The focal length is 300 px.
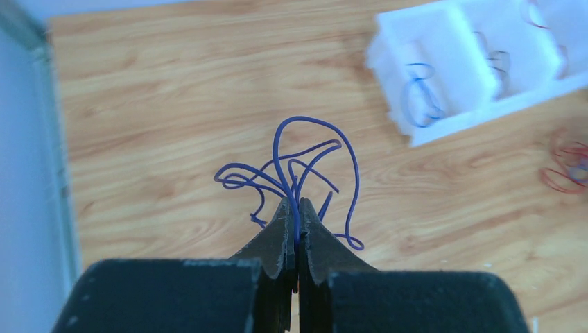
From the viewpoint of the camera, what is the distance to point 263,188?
15.79 inches

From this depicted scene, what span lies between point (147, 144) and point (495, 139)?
1.732ft

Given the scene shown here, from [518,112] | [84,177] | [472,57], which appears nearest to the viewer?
[84,177]

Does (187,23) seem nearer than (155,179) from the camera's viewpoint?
No

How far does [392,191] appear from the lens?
436 millimetres

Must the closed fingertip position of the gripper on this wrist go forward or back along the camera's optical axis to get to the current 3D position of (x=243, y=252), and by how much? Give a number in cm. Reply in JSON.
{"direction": "back", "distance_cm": 6.7}

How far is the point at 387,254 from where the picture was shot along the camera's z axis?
16.29 inches

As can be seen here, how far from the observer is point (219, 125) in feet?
1.366

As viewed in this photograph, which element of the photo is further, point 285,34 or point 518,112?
point 518,112

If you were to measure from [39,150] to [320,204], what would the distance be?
36.5 centimetres

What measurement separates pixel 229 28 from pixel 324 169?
25.6 cm

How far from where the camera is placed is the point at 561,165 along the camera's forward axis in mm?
493

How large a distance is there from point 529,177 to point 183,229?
20.91 inches

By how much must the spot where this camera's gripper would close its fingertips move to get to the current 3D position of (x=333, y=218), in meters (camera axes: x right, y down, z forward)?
(0.049, 0.051, 0.264)

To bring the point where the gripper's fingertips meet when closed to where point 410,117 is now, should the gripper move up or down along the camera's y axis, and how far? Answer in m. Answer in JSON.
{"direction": "up", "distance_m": 0.087}

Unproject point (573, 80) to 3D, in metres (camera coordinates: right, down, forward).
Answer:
(0.447, -0.144, 0.483)

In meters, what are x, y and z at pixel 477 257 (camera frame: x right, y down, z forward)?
(0.260, 0.128, 0.434)

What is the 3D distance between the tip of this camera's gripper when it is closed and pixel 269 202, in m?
0.260

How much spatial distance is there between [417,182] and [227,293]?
1.482ft

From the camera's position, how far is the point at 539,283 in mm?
441

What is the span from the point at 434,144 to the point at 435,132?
4.3cm

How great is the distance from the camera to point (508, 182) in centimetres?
47.0

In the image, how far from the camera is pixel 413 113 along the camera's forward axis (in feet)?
1.294

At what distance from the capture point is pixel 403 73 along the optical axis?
389mm

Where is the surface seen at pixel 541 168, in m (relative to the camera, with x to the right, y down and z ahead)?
(0.396, -0.002, 0.486)

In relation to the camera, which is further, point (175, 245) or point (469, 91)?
point (469, 91)

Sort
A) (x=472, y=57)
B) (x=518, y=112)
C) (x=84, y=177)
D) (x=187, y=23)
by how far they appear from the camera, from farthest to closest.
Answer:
1. (x=518, y=112)
2. (x=187, y=23)
3. (x=472, y=57)
4. (x=84, y=177)
